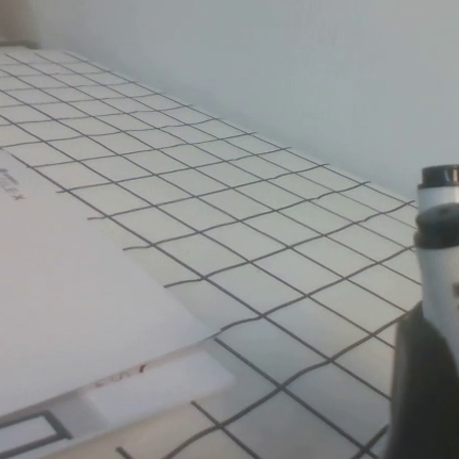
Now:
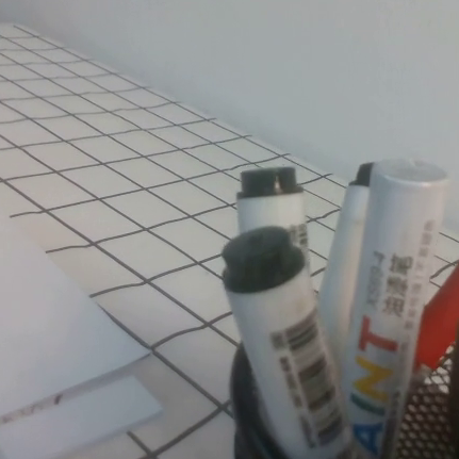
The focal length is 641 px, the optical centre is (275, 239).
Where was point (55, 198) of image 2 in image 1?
[115, 205]
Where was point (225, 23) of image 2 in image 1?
[265, 42]
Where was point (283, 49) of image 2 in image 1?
[321, 64]
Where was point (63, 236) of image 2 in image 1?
[126, 238]
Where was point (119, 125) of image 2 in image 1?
[167, 140]
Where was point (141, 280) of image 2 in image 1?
[198, 277]
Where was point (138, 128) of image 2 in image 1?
[185, 142]
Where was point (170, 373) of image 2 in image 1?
[231, 357]
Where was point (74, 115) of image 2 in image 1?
[125, 132]
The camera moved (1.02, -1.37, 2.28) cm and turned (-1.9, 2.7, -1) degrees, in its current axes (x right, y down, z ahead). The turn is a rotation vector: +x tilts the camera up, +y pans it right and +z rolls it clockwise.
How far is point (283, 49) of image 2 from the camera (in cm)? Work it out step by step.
Match in image 1: (321, 64)
Lens distortion: small
With the camera's turn undone = (321, 64) rotated by (1.9, -2.7, 1) degrees = (294, 42)
Disparity in x = 294 - 283 = 11 px
Pixels from centre = 294 - 275 = 19 px
Depth = (focal length × move right - pixels from centre × move ahead) / disparity = (641 × 1.02 - 19 × 2.28) / 11 = (653.82 - 43.32) / 11 = 610.5 / 11 = 55.5 cm
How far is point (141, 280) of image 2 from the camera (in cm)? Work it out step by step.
Match in image 1: (198, 277)
Lens distortion: small
With the camera's turn undone = (198, 277) rotated by (1.9, -2.7, 1) degrees = (167, 254)
Disparity in x = 167 - 141 = 26 px
Pixels from centre = 167 - 275 = -108 px
Depth = (focal length × move right - pixels from centre × move ahead) / disparity = (641 × 1.02 - (-108) × 2.28) / 26 = (653.82 - (-246.24)) / 26 = 900.06 / 26 = 34.6 cm
